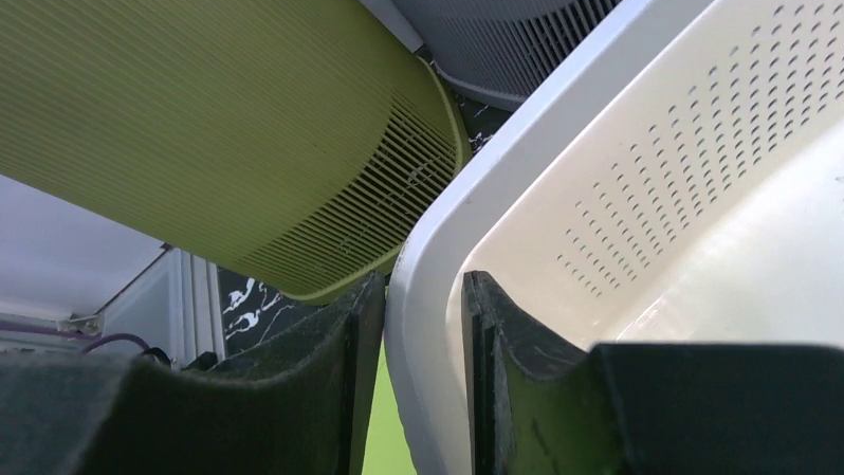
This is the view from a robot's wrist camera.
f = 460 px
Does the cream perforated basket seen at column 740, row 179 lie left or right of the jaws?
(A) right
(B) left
A

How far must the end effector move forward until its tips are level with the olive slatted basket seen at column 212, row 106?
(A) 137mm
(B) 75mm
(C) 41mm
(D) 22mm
A

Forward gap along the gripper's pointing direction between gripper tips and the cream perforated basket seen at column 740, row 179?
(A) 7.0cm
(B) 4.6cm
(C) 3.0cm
A

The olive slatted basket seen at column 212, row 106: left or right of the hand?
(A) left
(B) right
A

